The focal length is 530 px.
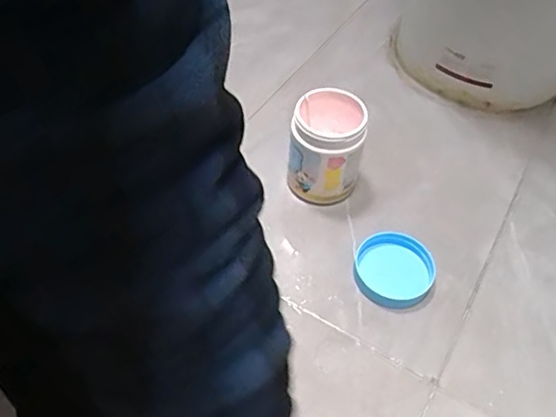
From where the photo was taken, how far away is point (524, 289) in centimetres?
64.3

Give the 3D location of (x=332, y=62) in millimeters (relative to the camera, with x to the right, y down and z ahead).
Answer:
(107, -289, 1040)

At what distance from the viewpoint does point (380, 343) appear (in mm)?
585

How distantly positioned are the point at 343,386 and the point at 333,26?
72.7 cm

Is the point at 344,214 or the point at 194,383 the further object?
the point at 344,214

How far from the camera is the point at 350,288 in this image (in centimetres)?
62.4

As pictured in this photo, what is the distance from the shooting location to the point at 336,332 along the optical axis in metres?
0.593

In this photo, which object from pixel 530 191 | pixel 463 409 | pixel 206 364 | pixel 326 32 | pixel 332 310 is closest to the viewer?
pixel 206 364

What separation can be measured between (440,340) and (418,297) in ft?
0.182

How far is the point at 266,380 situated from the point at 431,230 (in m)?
0.509

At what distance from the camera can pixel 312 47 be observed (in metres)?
1.088

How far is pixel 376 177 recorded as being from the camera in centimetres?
75.9

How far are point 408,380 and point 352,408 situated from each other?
0.070 metres

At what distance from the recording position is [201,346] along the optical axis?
213 millimetres

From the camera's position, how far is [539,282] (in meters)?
0.642

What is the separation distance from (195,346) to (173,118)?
3.58 inches

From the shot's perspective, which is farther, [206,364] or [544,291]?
[544,291]

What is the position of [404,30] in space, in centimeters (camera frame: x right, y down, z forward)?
(20.3, -28.7, 84.2)

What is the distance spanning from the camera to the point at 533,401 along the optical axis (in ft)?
1.783

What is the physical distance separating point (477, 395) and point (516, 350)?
0.231 feet

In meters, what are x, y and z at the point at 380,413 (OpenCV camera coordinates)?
(0.106, 0.212, 0.540)

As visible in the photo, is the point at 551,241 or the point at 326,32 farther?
the point at 326,32

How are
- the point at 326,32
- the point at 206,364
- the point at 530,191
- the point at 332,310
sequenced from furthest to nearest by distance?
the point at 326,32 > the point at 530,191 > the point at 332,310 > the point at 206,364
